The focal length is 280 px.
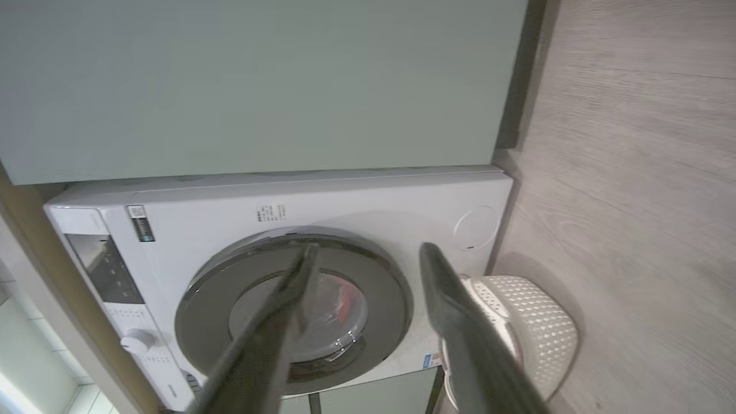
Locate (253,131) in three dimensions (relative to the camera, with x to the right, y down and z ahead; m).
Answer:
(-0.183, -0.160, 0.446)

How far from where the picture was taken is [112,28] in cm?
34.3

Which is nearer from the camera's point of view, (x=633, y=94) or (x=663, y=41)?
(x=663, y=41)

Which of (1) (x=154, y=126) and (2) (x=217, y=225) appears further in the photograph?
(2) (x=217, y=225)

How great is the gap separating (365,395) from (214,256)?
683 mm

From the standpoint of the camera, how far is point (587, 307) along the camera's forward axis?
49.3 cm

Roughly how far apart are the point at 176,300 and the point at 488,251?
693 millimetres

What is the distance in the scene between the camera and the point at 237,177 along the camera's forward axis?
1.590ft

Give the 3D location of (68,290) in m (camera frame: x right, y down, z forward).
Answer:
(-0.558, 0.108, 0.496)

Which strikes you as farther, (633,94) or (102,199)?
(102,199)

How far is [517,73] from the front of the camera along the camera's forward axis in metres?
0.522

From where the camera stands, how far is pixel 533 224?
0.604 metres

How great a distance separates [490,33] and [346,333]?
72.4 centimetres

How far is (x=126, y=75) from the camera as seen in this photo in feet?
1.216

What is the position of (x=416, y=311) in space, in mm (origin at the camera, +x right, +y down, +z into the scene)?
(122, 209, 731)

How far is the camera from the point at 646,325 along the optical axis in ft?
1.311

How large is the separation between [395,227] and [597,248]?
0.353 metres

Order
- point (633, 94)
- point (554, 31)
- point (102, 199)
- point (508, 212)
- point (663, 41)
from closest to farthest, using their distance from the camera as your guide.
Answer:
point (663, 41)
point (633, 94)
point (102, 199)
point (554, 31)
point (508, 212)

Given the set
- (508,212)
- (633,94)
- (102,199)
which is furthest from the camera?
(508,212)

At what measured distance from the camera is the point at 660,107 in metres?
0.360

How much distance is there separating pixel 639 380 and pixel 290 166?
651 millimetres

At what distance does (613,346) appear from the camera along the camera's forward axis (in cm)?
44.9

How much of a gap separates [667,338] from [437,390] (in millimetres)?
788
